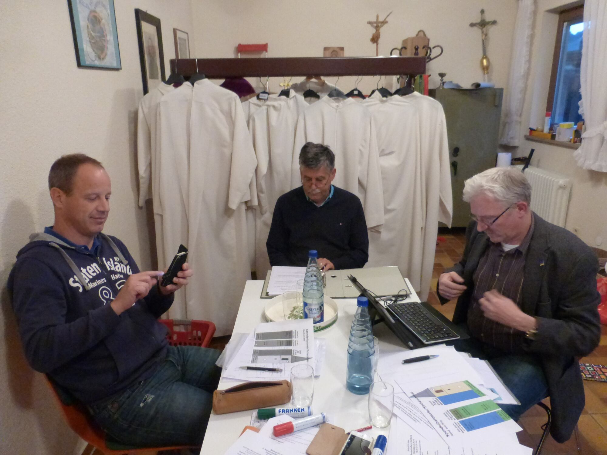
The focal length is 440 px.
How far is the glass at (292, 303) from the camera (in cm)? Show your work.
Edge pixels: (292, 291), (292, 319)
Real span parallel to the image plane ≈ 11.1 cm
Apparent span = 319 − 291 = 28 px
Distance = focal length × real span / apparent span = 440 × 11.1 / 28 = 174.4 cm
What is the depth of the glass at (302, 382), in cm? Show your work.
Edge pixels: (302, 363), (303, 406)
Real span parallel to the image plane ≈ 12.4 cm
Apparent span = √((303 − 302)² + (406 − 363)²) = 43 px
Distance = focal length × real span / apparent span = 440 × 12.4 / 43 = 126.9 cm
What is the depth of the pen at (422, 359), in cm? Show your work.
Edge pixels: (402, 361), (438, 355)
Real span parallel to the image plane ≈ 12.0 cm
Apparent span = √((438 − 402)² + (361 − 355)²) = 36 px
Distance = focal length × real span / apparent span = 440 × 12.0 / 36 = 146.7 cm
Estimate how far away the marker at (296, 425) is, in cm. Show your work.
Edge pixels: (272, 432), (326, 417)
Real span parallel to the image plane ≈ 14.6 cm
Apparent span = √((326 − 272)² + (432 − 417)²) = 56 px
Distance = focal length × real span / apparent span = 440 × 14.6 / 56 = 114.7 cm
